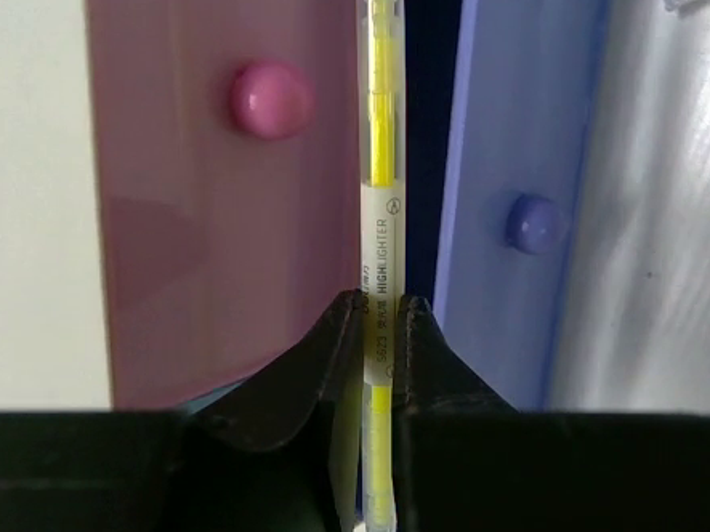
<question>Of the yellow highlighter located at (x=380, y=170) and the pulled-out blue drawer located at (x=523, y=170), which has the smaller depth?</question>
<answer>The yellow highlighter</answer>
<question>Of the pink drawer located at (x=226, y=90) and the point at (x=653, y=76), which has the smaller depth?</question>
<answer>The pink drawer located at (x=226, y=90)</answer>
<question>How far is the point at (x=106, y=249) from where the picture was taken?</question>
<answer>13.9 cm</answer>
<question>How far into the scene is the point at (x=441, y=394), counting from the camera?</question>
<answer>8.6 cm</answer>
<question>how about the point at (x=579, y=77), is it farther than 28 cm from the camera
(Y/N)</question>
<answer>N</answer>
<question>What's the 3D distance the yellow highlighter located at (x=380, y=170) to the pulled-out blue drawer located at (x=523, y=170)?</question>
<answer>7.1 cm</answer>
